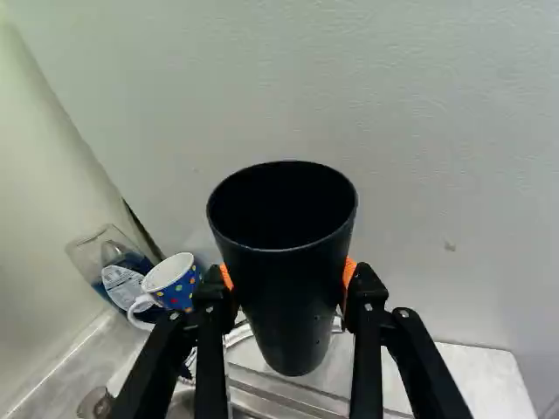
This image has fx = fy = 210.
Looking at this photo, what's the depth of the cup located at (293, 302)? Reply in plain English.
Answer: Looks like 9.5 centimeters.
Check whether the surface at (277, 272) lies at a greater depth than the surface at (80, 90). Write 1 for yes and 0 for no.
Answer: 0
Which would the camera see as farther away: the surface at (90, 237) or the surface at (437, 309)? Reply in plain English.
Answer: Probably the surface at (90, 237).
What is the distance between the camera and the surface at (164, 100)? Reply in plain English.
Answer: Roughly 23.9 centimeters from the viewpoint.
